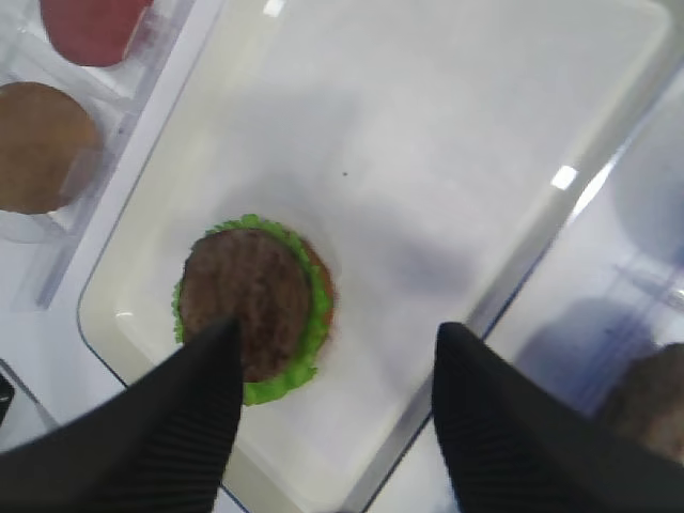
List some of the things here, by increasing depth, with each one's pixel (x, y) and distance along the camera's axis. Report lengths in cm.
1. brown burger patty: [646, 407], 20.0 cm
2. white tray: [417, 148], 30.6 cm
3. brown burger patty: [248, 276], 30.6 cm
4. red tomato slice: [99, 33], 36.6 cm
5. brown burger patty: [44, 130], 36.9 cm
6. clear plastic container: [115, 96], 41.1 cm

